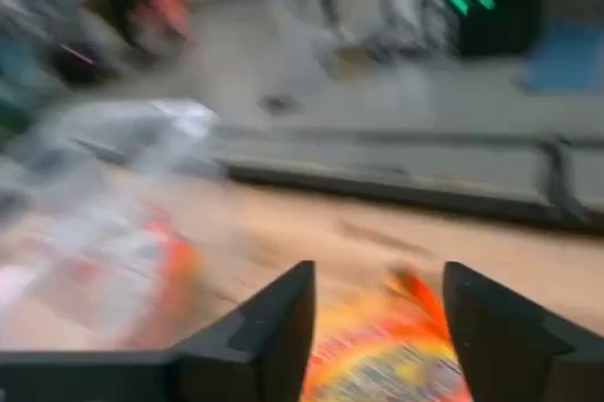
Tool tip up/down in camera frame to the orange packet located at (388,363): down
end effector approach distance the orange packet located at (388,363) (cm): 8
the orange packet located at (388,363) left-right relation to gripper: right
